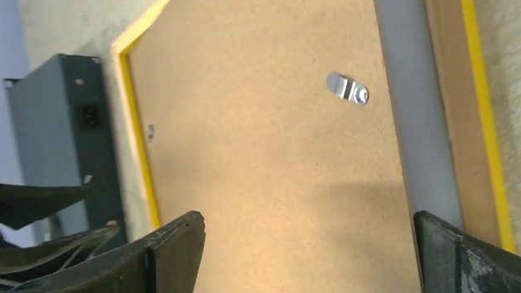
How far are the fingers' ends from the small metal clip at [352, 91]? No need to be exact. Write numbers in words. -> Six centimetres
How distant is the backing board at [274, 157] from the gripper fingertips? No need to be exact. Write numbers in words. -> Eight centimetres
